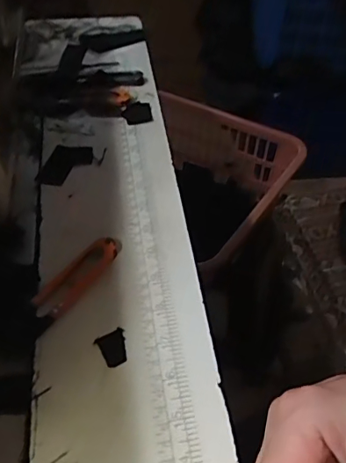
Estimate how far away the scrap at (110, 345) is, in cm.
31.3
